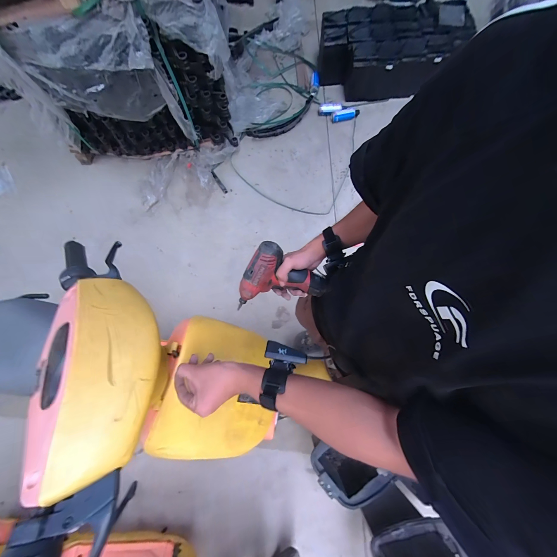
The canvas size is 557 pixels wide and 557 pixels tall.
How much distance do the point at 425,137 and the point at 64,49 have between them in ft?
3.839

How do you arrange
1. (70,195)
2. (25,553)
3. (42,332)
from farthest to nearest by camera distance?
(70,195) → (42,332) → (25,553)

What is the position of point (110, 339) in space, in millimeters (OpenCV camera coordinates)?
(-232, 83, 329)

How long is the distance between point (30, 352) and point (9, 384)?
3.30 inches

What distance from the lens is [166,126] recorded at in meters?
1.331

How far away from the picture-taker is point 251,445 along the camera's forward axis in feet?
2.056

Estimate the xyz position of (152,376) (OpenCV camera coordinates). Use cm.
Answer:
(-17.2, 13.3, 32.6)

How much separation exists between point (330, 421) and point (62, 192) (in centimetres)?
183.6

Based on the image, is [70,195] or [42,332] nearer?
[42,332]

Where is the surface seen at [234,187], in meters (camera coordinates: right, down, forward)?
(-0.279, -0.581, 1.532)

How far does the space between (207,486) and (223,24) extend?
2202 mm

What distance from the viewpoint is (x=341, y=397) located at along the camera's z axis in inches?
12.97

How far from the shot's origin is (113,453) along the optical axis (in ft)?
0.904

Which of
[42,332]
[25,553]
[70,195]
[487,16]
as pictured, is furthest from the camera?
[70,195]

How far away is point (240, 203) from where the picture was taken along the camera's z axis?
4.917 feet

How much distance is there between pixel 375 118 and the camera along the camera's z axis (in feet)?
4.745

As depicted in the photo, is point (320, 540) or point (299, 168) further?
point (299, 168)

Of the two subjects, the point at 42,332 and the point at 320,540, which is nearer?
the point at 42,332

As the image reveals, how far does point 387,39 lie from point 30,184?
6.617 ft

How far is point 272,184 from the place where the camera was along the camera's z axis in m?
1.542

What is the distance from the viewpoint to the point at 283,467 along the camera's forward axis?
1223mm

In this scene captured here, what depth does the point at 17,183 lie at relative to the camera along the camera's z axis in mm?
1317

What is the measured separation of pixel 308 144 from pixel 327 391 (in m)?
1.598
